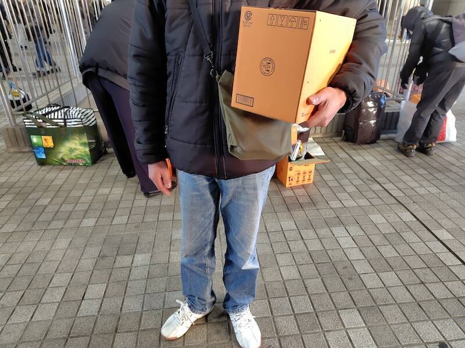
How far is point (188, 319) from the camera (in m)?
1.351
